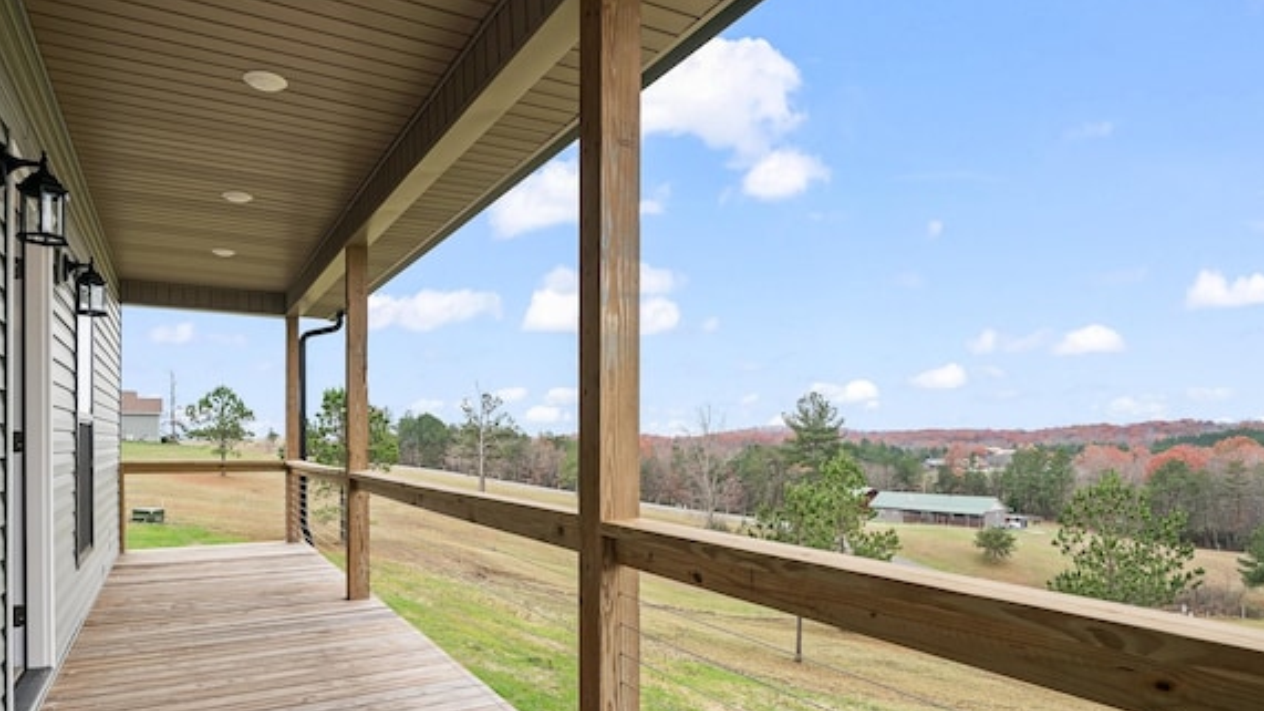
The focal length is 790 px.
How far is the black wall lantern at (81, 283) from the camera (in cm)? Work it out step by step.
Edges: (64, 253), (102, 317)
Real span ≈ 40.9 cm
Span in pixels = sqrt((102 - 64)^2 + (317 - 253)^2) = 74 px
Depth = focal length * real span / span in pixels = 790 * 40.9 / 74 = 436.6 cm
